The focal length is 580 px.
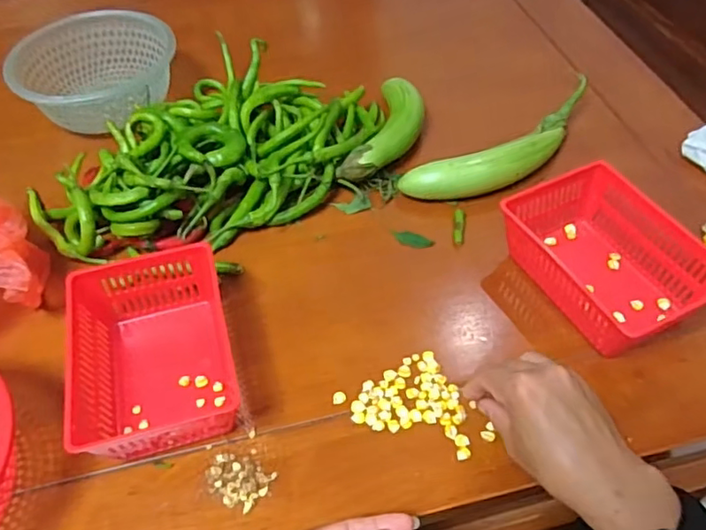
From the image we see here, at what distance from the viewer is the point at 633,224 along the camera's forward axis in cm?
50.4

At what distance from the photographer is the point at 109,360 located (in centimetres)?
46.2

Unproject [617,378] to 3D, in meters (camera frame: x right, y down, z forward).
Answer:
(0.205, 0.088, 0.445)

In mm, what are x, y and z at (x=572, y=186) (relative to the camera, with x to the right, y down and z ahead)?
(197, -69, 526)

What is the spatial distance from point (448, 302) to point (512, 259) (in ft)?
0.244

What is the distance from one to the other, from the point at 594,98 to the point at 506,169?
18.3 cm

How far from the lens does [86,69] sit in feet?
2.301

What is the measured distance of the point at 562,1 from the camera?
2.572 ft

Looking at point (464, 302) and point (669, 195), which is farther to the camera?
point (669, 195)

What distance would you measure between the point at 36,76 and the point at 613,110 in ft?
2.131

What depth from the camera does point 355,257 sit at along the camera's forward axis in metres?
0.533

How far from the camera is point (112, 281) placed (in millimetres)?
475

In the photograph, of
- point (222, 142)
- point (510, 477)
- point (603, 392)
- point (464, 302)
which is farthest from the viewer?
point (222, 142)

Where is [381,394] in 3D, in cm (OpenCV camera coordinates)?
(2.2, 9.9, 43.7)

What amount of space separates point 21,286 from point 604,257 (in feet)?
1.603

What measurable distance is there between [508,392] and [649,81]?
50.3 cm

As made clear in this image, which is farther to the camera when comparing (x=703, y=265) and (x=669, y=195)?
(x=669, y=195)

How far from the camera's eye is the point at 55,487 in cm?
40.2

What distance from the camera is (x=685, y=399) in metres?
0.427

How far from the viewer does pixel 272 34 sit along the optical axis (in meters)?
0.781

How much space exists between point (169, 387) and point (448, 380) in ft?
0.715

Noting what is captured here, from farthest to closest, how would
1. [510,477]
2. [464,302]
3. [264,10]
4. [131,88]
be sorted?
[264,10] → [131,88] → [464,302] → [510,477]

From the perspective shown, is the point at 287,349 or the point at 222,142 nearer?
the point at 287,349
